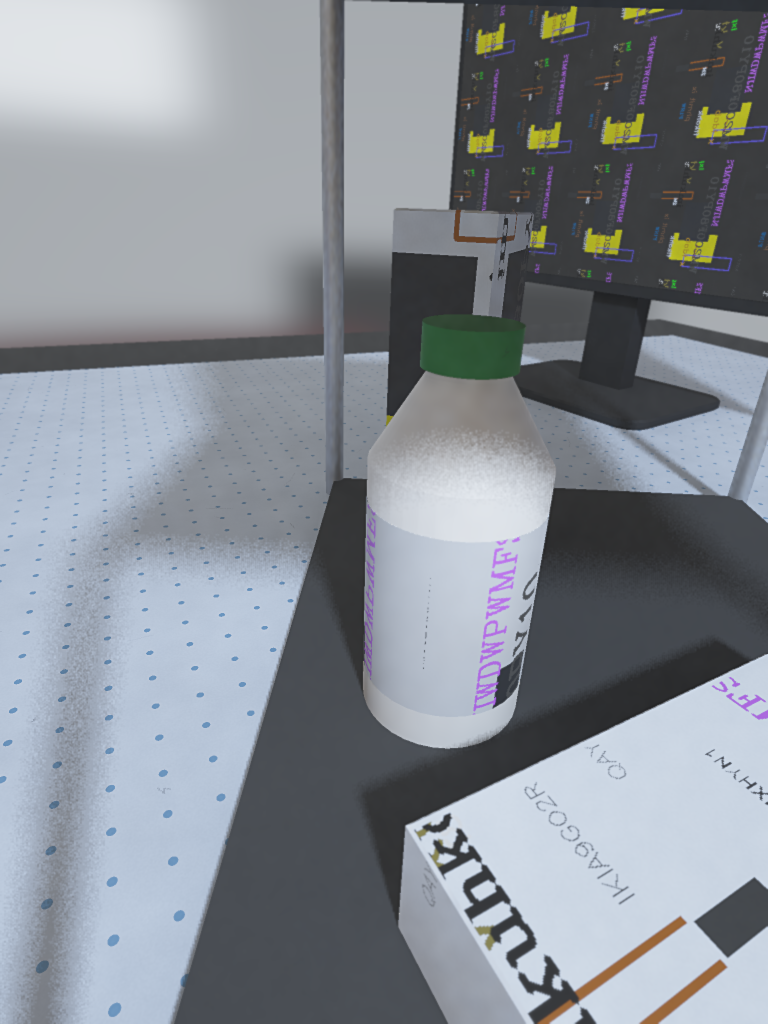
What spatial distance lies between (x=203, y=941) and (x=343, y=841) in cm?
4.4

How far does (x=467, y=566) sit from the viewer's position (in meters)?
0.178

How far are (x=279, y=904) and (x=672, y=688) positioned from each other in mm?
169

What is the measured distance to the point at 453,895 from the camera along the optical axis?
12.5cm

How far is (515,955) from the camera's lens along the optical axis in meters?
0.116

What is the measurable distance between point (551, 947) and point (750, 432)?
0.370 metres

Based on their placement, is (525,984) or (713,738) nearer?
(525,984)

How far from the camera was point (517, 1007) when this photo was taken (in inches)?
4.28

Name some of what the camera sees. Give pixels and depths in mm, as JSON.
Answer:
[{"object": "monitor", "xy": [621, 177], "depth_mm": 593}]

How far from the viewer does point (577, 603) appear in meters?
0.294

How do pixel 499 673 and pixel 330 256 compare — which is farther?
pixel 330 256

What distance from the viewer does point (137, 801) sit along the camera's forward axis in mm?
202

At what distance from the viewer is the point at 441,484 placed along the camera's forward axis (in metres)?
0.170

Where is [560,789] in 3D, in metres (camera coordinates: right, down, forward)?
(0.044, 0.069, 0.149)

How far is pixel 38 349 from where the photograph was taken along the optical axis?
3807mm

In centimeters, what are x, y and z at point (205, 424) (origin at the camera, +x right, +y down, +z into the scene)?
(-16.2, -7.9, 54.6)

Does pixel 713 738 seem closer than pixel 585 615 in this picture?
Yes

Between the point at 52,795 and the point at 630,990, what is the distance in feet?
0.598
